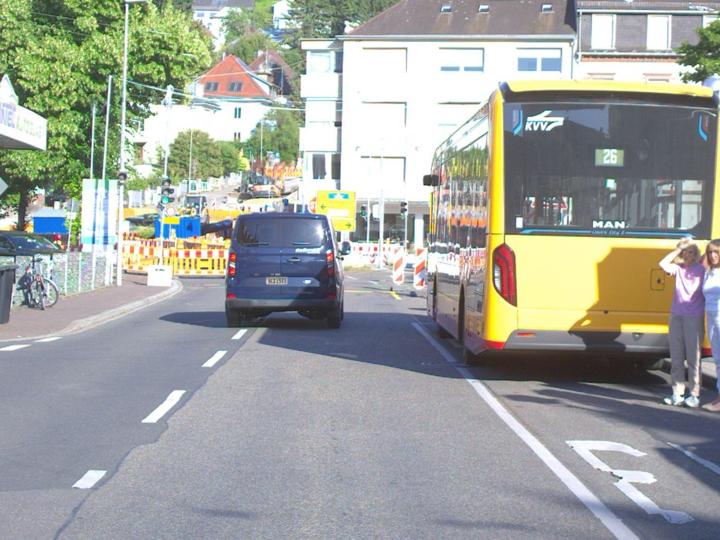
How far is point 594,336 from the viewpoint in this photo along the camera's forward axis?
59.4 ft

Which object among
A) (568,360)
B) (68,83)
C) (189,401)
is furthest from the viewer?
(68,83)

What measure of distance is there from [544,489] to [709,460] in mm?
2139

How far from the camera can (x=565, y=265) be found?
18.4m

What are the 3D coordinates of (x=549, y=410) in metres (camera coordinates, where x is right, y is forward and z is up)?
(1.77, 16.36, -1.31)

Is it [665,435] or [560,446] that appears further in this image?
[665,435]

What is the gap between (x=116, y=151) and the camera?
6171 cm

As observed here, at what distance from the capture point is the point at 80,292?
1605 inches

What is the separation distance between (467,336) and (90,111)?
4042cm

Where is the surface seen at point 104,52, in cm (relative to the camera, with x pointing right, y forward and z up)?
(-907, 6177, 768)

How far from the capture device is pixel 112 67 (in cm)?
6198

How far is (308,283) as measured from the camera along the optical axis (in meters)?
28.9

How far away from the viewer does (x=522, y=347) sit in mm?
18458

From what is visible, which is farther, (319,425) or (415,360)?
(415,360)

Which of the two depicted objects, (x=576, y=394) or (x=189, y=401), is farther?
(x=576, y=394)

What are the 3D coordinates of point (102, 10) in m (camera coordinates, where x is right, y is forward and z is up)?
(-9.01, 60.86, 8.99)

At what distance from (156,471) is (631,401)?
7.08 metres

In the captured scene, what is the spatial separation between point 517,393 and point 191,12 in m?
45.4

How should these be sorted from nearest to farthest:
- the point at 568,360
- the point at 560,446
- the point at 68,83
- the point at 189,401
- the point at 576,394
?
the point at 560,446, the point at 189,401, the point at 576,394, the point at 568,360, the point at 68,83

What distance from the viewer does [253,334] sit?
1093 inches

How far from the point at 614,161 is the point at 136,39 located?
44002mm

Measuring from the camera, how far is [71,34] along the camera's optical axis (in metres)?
61.5

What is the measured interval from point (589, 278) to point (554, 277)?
0.37 meters
